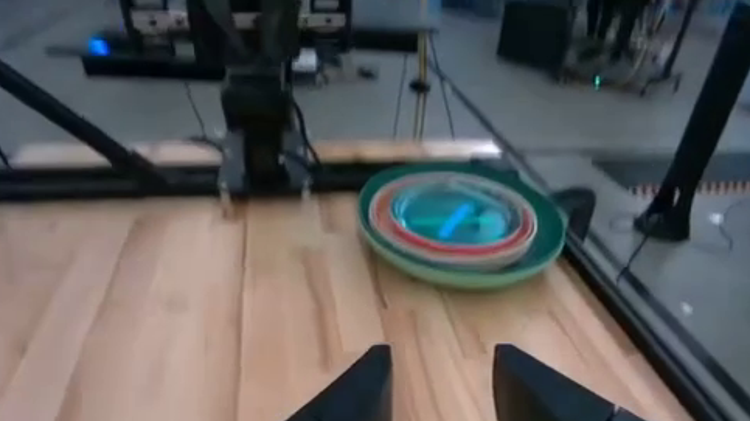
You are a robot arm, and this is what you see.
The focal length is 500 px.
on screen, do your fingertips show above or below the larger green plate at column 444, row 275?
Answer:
Below
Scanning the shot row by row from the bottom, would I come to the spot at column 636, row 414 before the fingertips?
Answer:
Yes
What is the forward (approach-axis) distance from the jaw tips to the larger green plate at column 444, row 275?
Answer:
Roughly 39.5 cm
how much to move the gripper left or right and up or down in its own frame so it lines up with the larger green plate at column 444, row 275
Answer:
Right by 3.2 cm / down by 12.8 cm
